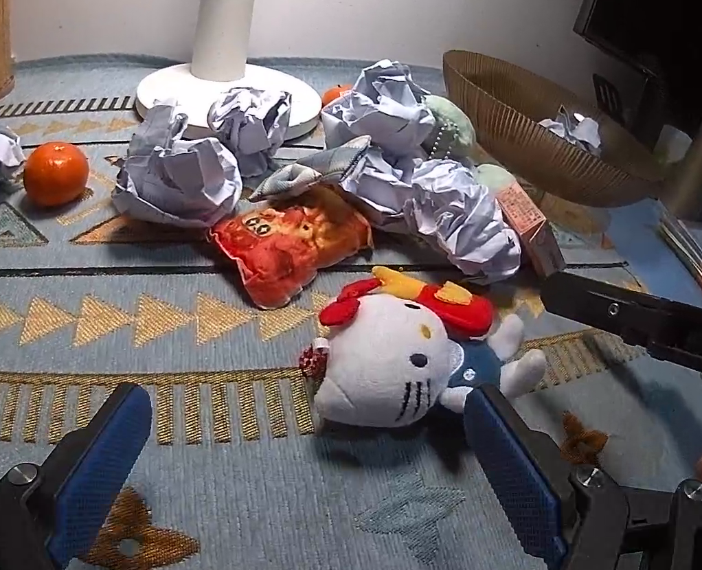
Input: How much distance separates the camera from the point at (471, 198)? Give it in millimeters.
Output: 200
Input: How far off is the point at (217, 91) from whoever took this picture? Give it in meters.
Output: 0.307
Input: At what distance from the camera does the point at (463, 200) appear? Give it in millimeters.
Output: 196
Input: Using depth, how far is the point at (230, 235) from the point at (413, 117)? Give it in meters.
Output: 0.119
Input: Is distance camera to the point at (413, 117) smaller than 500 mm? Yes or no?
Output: Yes.
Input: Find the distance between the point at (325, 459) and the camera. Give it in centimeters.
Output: 14.6
